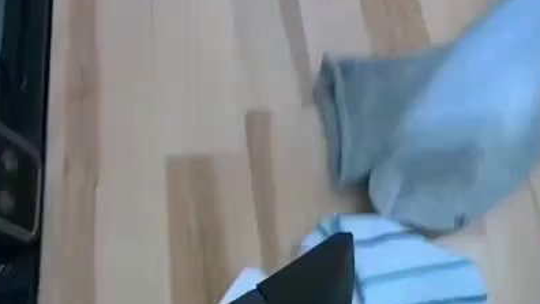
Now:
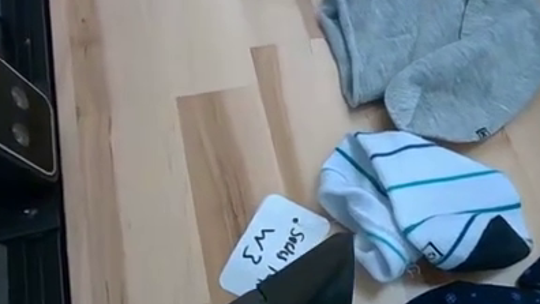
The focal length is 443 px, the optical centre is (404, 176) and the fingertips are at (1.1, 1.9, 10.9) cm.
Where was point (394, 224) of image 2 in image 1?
out of view
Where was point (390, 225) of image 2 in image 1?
out of view
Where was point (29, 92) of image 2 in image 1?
[19, 153]
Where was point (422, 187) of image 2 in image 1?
[395, 278]
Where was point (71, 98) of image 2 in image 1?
[61, 150]
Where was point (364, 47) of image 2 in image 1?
[356, 128]
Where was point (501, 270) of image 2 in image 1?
out of view
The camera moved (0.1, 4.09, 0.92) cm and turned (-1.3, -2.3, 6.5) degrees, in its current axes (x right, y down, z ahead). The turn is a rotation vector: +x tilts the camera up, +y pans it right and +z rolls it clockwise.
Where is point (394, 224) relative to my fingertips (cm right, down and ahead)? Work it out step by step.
Match in image 1: out of view, so can't triangulate
Depth ~ 20.0 cm
Right of the camera = (x - centre x) * depth / focal length = (394 - 404) * 20.0 / 443 = -0.5 cm
Down from the camera = (y - centre y) * depth / focal length = (224 - 176) * 20.0 / 443 = 2.2 cm
From the fingertips = (right, down, depth) - fingertips = (-0.5, 2.2, 20.0) - (1.1, 1.9, 10.9) = (-1.6, 0.3, 9.1) cm
Between the fingers? no
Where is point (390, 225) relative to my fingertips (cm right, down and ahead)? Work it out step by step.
Match in image 1: out of view, so can't triangulate
Depth ~ 19.9 cm
Right of the camera = (x - centre x) * depth / focal length = (390 - 404) * 19.9 / 443 = -0.6 cm
Down from the camera = (y - centre y) * depth / focal length = (225 - 176) * 19.9 / 443 = 2.2 cm
From the fingertips = (right, down, depth) - fingertips = (-0.6, 2.2, 19.9) - (1.1, 1.9, 10.9) = (-1.7, 0.3, 9.0) cm
Between the fingers? no
